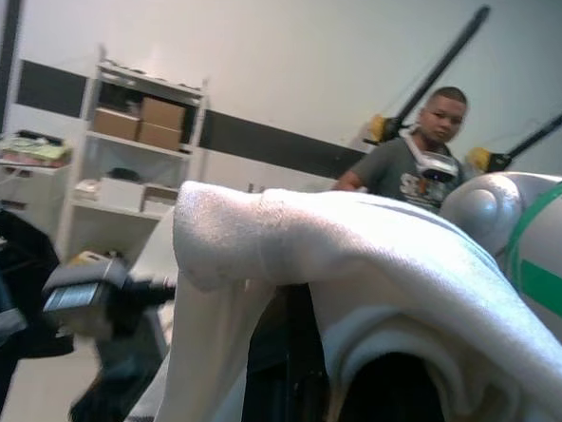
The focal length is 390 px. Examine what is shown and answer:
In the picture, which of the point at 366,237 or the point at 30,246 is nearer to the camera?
the point at 366,237

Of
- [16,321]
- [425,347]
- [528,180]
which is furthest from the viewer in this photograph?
[16,321]

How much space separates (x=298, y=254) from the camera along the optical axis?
72 millimetres

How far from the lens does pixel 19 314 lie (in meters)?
0.70

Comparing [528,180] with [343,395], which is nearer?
[343,395]

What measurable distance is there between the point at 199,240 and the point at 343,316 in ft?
0.11

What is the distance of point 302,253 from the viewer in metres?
0.07

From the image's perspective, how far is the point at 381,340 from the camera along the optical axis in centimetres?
6.4

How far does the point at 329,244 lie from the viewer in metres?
0.07

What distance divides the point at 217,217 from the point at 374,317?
3.5cm

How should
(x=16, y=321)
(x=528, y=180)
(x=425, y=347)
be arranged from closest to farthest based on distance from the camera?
(x=425, y=347) < (x=528, y=180) < (x=16, y=321)

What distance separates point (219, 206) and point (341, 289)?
0.03 meters

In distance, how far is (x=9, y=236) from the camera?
0.85m

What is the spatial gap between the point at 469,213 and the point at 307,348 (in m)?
0.30

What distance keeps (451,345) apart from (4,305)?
33.13 inches

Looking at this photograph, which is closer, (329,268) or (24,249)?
(329,268)

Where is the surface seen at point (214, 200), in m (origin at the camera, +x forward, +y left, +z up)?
(0.079, 0.014, 0.002)

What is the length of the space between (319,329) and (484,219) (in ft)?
0.92

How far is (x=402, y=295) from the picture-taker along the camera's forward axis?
63mm

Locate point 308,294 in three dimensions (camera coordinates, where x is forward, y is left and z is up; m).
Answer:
(0.077, -0.005, -0.017)

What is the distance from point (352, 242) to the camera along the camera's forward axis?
66 millimetres

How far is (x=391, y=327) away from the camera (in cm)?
6.5

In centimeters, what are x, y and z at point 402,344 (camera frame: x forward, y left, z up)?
(6.3, -2.0, -2.2)
